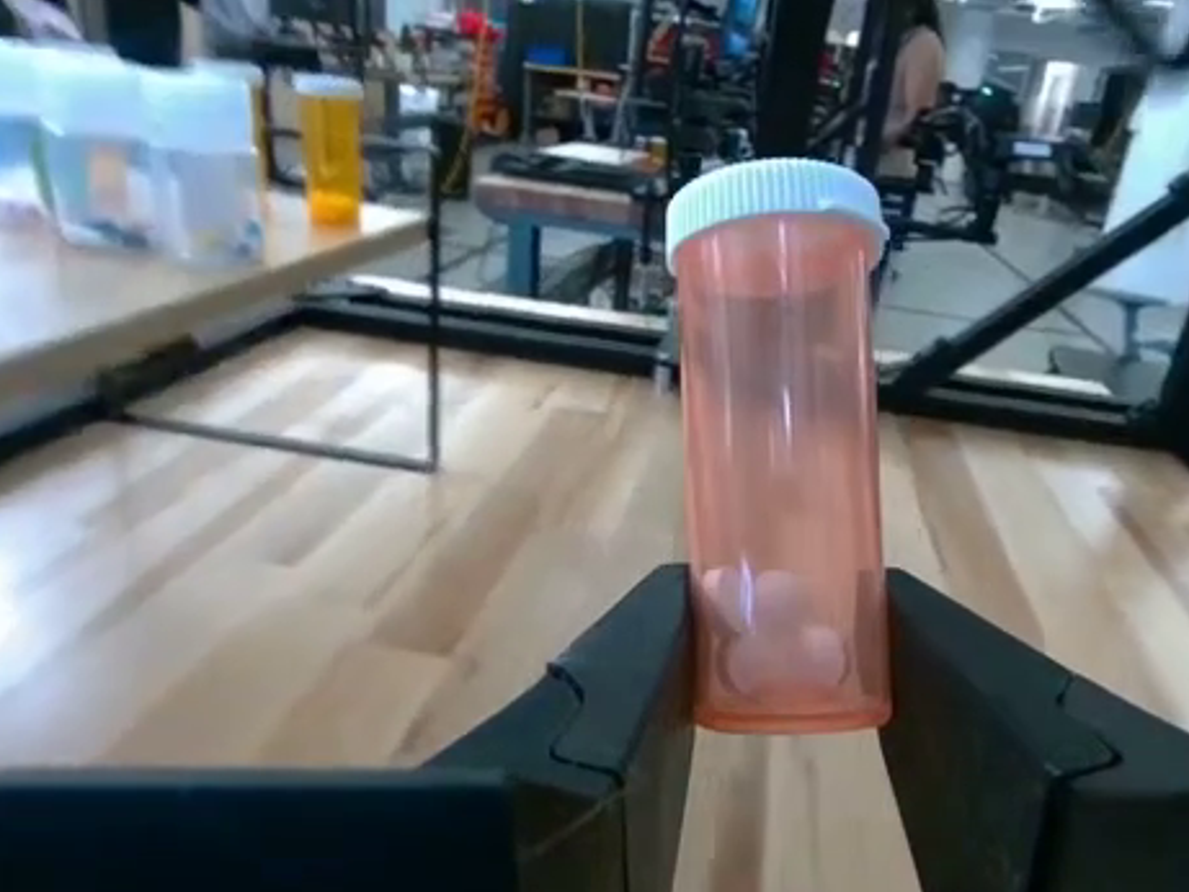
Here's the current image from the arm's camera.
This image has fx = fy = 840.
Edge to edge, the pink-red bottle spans 0.9 inches.
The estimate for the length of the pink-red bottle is 2.6 inches.
